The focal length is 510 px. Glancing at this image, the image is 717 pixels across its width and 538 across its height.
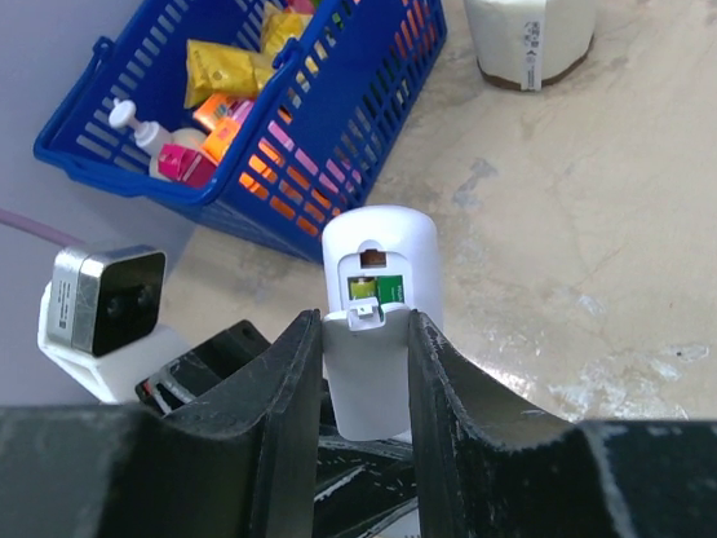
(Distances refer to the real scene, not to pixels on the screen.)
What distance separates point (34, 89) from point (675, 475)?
630 millimetres

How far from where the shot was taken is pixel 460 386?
90mm

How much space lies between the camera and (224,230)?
618mm

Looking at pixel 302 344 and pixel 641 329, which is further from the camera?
pixel 641 329

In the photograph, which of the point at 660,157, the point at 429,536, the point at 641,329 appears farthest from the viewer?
the point at 660,157

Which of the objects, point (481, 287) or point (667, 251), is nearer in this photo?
point (667, 251)

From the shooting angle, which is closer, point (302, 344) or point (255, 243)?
point (302, 344)

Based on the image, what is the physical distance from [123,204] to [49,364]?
0.203 meters

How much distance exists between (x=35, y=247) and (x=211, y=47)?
0.288 meters

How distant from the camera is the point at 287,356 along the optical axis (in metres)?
0.107

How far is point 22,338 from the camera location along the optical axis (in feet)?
1.845

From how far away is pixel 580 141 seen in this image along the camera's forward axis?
1.557 feet

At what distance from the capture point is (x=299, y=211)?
0.463 m

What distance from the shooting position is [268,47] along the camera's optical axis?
614mm

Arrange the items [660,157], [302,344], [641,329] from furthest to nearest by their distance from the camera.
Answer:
[660,157] > [641,329] > [302,344]

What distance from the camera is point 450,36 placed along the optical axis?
608 mm

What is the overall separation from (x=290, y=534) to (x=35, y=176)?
580mm

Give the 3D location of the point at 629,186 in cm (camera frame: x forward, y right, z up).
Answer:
(43.5, 23.7, 7.2)

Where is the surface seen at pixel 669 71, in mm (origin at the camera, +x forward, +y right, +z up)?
(462, 292, 185)

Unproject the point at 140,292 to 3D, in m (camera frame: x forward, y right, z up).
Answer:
(0.221, -0.094, -0.010)

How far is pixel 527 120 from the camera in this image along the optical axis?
0.510 meters

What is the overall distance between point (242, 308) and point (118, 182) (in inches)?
8.38

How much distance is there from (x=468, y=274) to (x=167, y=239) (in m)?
0.398
